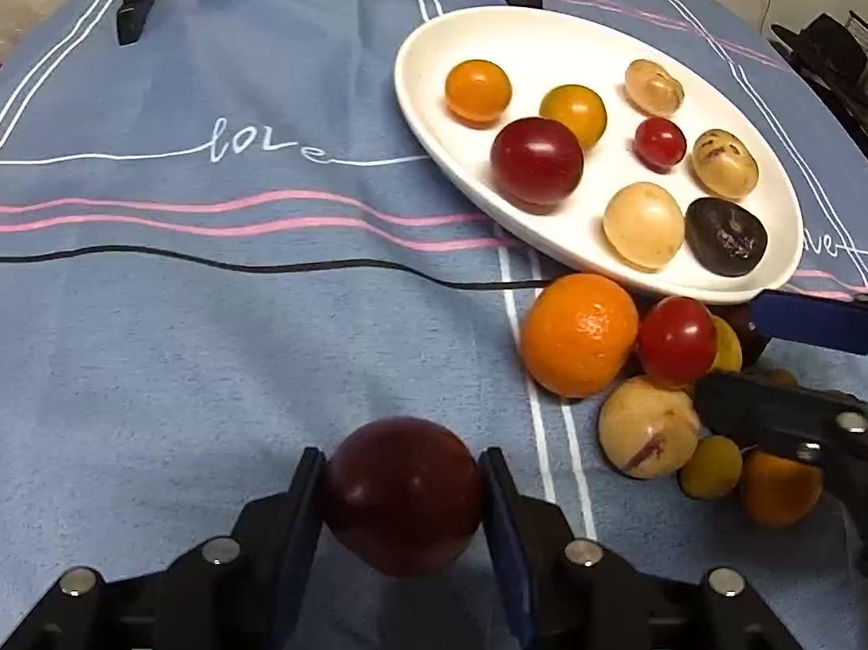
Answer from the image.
The red fruit located at (402, 481) measures 3.6 cm across.
The estimated depth of the blue cloth from the camera is 14.4 cm.
